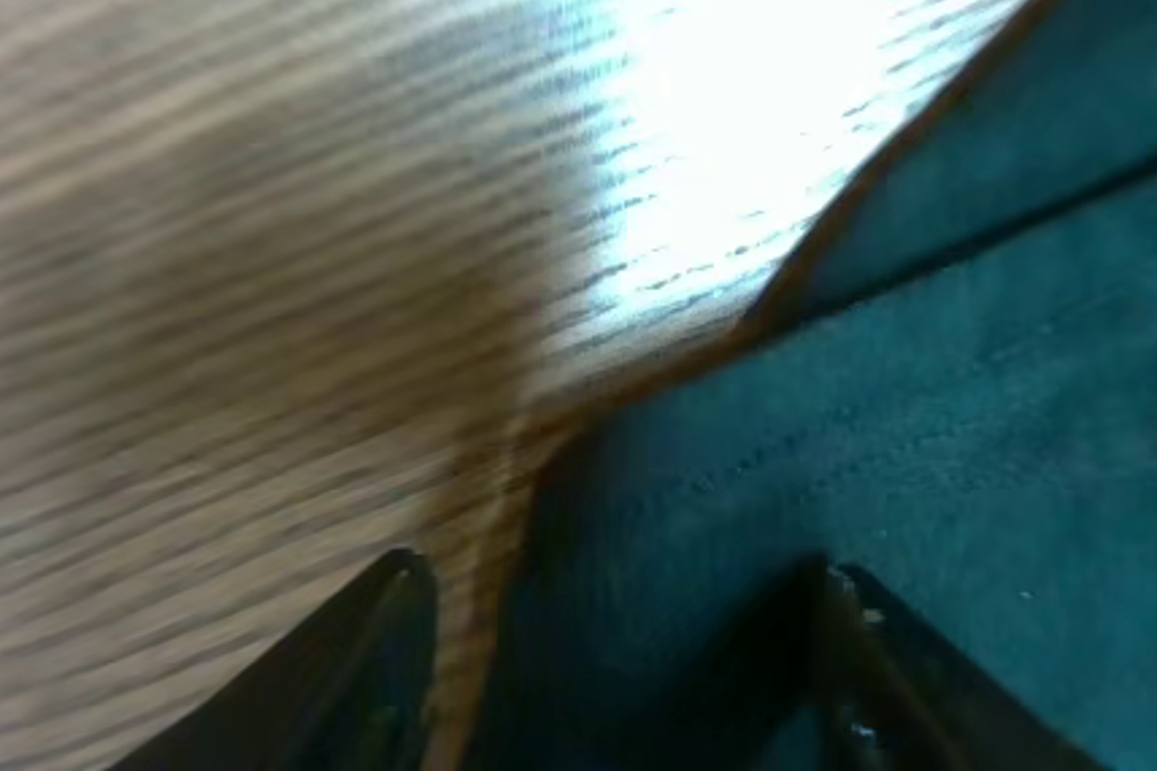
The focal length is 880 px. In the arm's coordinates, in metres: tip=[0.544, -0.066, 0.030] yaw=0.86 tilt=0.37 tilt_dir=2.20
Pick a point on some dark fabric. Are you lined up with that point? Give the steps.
Dark fabric: at (1117, 415)
Where the gripper would land: (607, 520)
Error right in the image ≈ 0.072 m
Error up in the image ≈ 0.014 m
Image right, in the arm's axes = (cos(yaw), sin(yaw)) = (cos(0.86), sin(0.86)) = (0.652, 0.758)
Image up, in the arm's axes = (-sin(yaw), cos(yaw)) = (-0.758, 0.652)
Move = error right * image right + error up * image up = 0.072 * (0.652, 0.758) + 0.014 * (-0.758, 0.652) = (0.036, 0.064) m
Goal = tip + move = (0.544, -0.066) + (0.036, 0.064) = (0.580, -0.002) m
Length of the move = sqrt(0.036^2 + 0.064^2) = 0.073 m
Lined up (within 0.02 m)? 0.073 >= 0.02, so no
